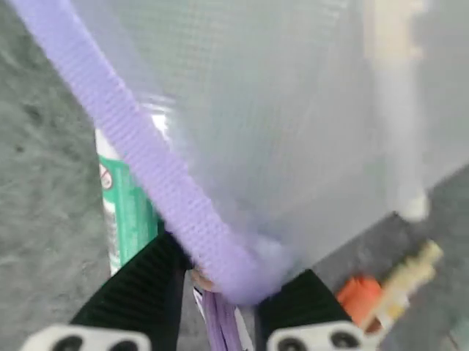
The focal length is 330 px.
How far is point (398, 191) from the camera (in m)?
0.143
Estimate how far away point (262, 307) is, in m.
0.086
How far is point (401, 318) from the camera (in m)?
0.176
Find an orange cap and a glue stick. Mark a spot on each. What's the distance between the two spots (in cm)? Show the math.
Orange cap: pixel (359, 297), depth ≈ 15.6 cm
Glue stick: pixel (121, 213), depth ≈ 12.1 cm
Difference across the image ≈ 10.9 cm
Depth difference = 15.6 - 12.1 = 3.5 cm
Straight-line distance = √(difference across the image² + depth difference²) = √(10.9² + 3.5²) = 11.4 cm
